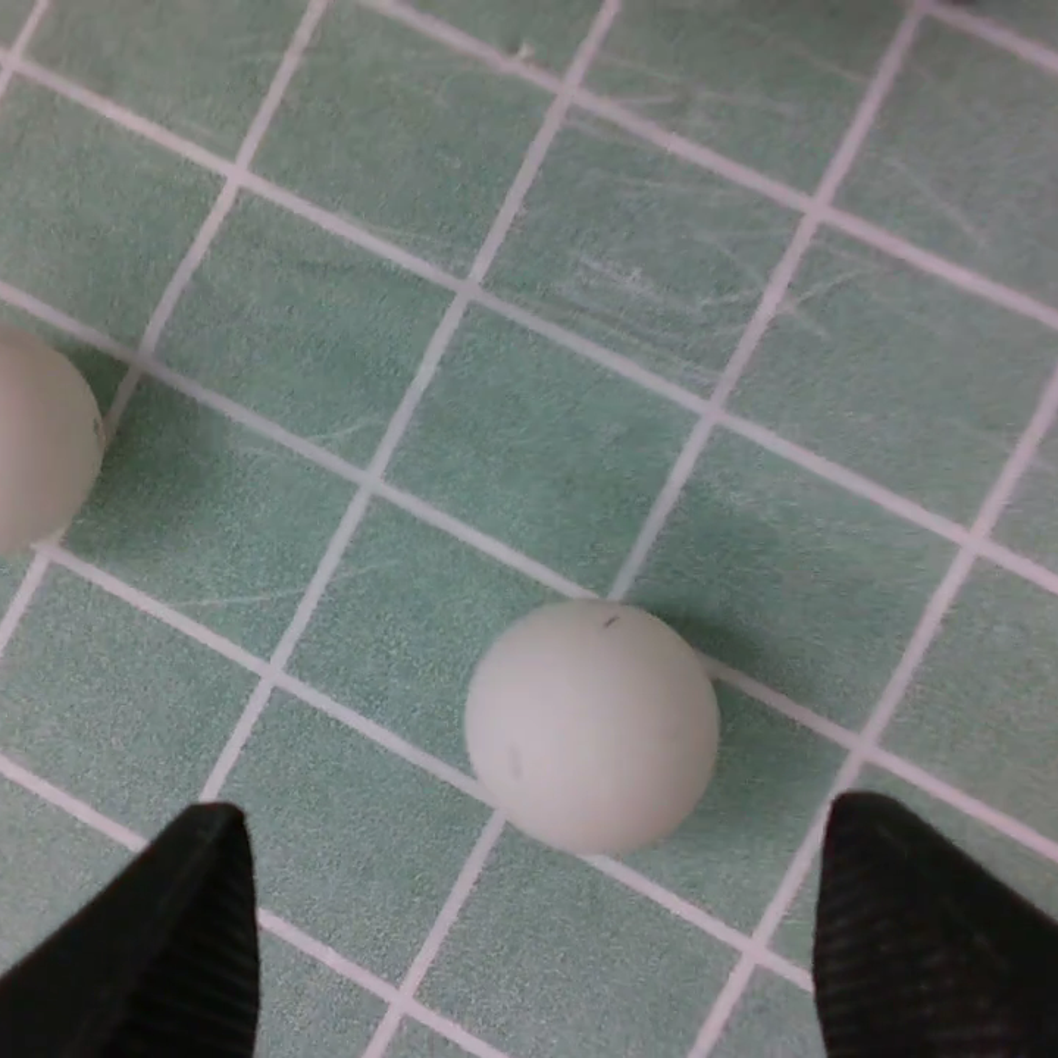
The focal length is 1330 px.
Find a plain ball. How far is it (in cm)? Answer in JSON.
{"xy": [592, 726], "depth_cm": 19.8}
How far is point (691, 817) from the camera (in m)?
0.228
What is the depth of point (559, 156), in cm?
23.7
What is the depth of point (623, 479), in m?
0.233
